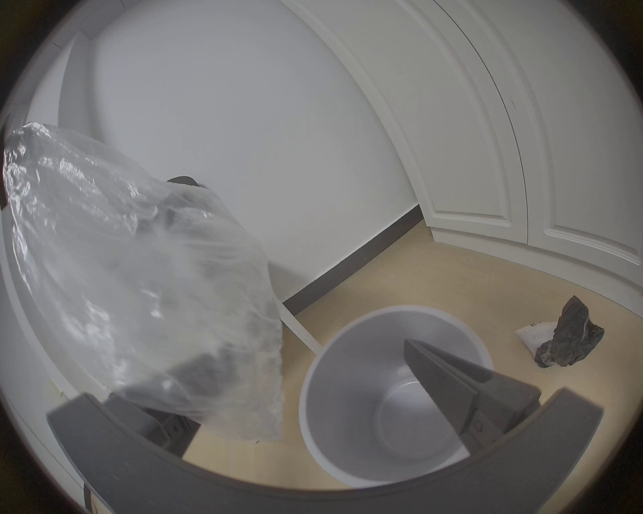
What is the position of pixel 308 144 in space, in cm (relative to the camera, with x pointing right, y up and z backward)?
(-5.4, 47.3, -64.4)

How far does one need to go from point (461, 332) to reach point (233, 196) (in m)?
0.762

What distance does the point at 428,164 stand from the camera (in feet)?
1.505

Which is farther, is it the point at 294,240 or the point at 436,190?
the point at 294,240

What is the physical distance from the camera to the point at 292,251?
739 millimetres

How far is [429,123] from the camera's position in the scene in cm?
35.7

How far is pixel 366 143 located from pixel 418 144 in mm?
336

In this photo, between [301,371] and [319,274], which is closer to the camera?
[301,371]

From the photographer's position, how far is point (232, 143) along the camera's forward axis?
1.837 ft

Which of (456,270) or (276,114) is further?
(276,114)

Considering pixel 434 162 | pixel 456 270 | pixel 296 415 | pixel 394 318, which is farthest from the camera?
pixel 456 270

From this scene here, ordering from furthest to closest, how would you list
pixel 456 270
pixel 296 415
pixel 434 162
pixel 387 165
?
pixel 387 165 → pixel 456 270 → pixel 434 162 → pixel 296 415

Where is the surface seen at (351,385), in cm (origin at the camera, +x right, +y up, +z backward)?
(5.3, -22.6, -26.1)

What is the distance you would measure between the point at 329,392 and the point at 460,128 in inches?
24.62

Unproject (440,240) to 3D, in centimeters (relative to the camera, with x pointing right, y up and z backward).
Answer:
(50.5, 7.6, -64.6)

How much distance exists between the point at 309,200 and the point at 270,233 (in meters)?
0.213

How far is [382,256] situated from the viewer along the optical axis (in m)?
0.829

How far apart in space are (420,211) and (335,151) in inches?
22.28

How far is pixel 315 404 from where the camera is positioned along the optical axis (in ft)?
0.635

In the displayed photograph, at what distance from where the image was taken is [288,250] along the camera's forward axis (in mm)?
733

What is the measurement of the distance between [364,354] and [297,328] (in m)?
0.166

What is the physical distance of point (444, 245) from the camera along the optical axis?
0.628m

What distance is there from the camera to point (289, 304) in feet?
2.557
